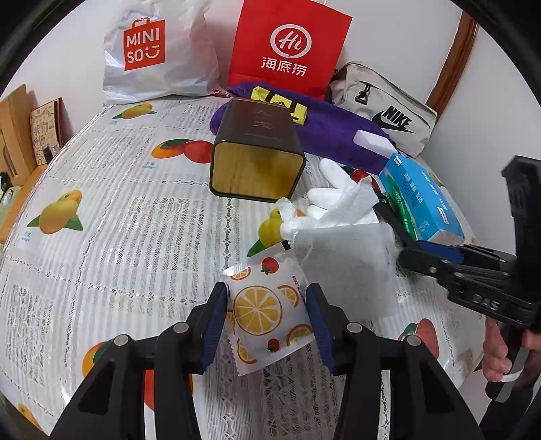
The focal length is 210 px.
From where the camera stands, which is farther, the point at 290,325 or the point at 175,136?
the point at 175,136

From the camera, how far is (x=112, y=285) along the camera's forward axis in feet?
0.395

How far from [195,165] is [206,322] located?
18.6 centimetres

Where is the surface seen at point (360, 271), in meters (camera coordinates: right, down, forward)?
(0.073, 0.028, 0.149)

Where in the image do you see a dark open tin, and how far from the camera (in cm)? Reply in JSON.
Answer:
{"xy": [257, 152], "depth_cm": 16.0}

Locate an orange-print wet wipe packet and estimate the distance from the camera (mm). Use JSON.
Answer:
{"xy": [267, 308], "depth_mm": 110}

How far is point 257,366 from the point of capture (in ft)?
0.326

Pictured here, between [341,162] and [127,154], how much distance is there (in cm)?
30.5

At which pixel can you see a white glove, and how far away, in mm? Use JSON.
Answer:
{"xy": [326, 193], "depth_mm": 171}

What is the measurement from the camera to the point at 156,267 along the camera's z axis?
139 mm

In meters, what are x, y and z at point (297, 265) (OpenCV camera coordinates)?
(0.019, 0.019, 0.126)

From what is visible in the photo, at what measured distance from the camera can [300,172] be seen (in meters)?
0.178

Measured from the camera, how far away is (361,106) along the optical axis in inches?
15.65

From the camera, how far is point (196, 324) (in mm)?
78

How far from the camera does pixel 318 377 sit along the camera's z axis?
0.390 ft

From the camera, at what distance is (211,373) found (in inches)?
4.25

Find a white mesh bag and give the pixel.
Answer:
[342,267]

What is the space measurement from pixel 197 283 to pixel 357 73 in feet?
1.869

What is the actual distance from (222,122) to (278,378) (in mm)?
217

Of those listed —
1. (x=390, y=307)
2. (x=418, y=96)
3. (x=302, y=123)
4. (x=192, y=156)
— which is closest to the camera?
(x=390, y=307)

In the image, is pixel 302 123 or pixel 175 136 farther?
pixel 302 123
